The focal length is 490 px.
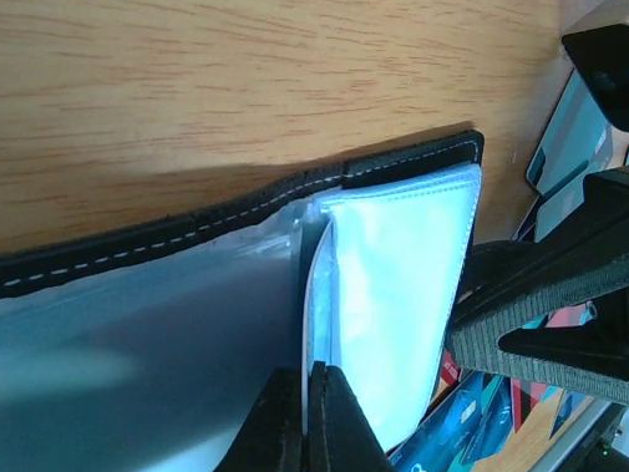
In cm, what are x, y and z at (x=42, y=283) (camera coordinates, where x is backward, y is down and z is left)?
(-7.3, 0.7, 4.1)

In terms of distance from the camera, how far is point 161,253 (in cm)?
8.5

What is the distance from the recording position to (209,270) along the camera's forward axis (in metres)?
0.09

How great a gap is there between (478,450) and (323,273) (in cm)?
19.7

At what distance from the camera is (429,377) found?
0.523 feet

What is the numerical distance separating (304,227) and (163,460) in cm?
5.6

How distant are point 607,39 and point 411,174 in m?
0.08

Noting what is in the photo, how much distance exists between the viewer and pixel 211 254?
0.09m

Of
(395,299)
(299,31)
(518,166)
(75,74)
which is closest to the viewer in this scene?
(75,74)

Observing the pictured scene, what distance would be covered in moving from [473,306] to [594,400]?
391 millimetres

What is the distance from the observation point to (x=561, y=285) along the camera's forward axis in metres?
0.15

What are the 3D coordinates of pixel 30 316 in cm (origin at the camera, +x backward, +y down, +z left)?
(-7.3, 1.2, 4.3)

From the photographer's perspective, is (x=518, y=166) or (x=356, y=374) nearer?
(x=356, y=374)

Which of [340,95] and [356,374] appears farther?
[356,374]

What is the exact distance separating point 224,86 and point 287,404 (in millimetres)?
55

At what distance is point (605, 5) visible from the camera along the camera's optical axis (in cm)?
15.1

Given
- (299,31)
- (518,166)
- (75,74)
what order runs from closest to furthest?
(75,74), (299,31), (518,166)

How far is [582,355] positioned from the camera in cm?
16.3

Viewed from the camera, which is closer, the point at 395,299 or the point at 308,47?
the point at 308,47

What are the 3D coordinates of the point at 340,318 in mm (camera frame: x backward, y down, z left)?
(-121, 20, -6)

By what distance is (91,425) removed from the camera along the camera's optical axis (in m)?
0.09

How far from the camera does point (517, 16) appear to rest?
143 millimetres

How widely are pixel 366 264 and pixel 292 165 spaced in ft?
0.11
